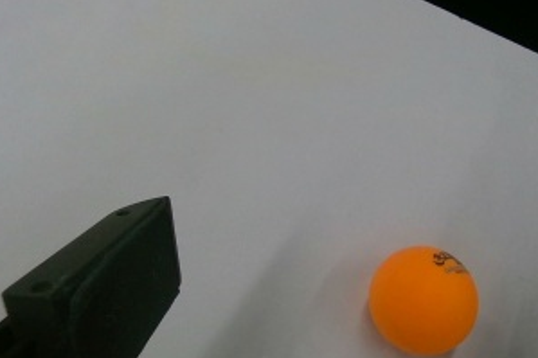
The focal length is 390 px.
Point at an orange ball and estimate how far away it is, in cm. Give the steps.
Location: (423, 294)
Edges: (369, 301), (477, 301)
Span in pixels = 477 - 369 = 108 px
Physical span: about 3.8 cm
Distance from the camera = focal length * physical span / span in pixels = 390 * 3.8 / 108 = 13.7 cm
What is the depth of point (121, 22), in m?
0.218
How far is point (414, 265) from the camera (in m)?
0.139
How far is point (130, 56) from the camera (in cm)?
20.7
